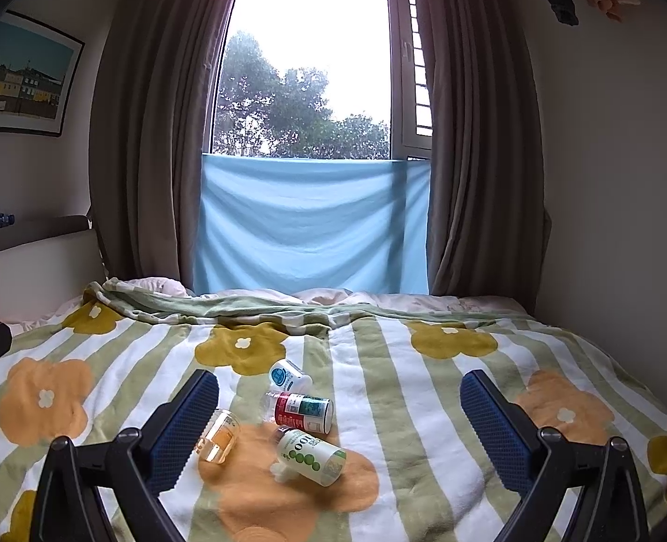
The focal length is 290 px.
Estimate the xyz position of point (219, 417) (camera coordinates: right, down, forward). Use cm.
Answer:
(-19.1, 23.9, 40.8)

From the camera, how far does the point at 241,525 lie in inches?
9.70

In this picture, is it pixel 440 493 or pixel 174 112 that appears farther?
pixel 174 112

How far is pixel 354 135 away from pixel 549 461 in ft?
4.414

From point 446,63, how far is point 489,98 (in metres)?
0.233

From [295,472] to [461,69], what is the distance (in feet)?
4.689

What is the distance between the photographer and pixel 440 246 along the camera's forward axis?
3.742 ft

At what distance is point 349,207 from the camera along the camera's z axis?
1.240 m

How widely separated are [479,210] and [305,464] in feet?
3.679

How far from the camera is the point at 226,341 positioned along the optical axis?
706mm

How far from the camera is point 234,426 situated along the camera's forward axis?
416 mm

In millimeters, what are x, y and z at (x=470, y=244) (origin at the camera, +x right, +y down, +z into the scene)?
(572, -120, 1114)

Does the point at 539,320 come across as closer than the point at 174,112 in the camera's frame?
No

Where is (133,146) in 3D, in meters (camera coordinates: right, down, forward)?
(-0.838, -0.541, 0.917)

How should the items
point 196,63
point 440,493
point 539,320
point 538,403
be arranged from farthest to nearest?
point 539,320 > point 196,63 > point 538,403 > point 440,493

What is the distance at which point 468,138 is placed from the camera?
3.222 ft

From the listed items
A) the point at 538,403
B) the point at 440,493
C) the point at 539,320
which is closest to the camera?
the point at 440,493

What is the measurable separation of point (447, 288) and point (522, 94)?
1024mm

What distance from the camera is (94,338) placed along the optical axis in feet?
1.854

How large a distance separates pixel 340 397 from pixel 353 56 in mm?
1419

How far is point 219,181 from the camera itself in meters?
1.168

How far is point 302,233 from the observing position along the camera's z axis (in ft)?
4.097

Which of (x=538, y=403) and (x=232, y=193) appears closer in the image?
(x=538, y=403)
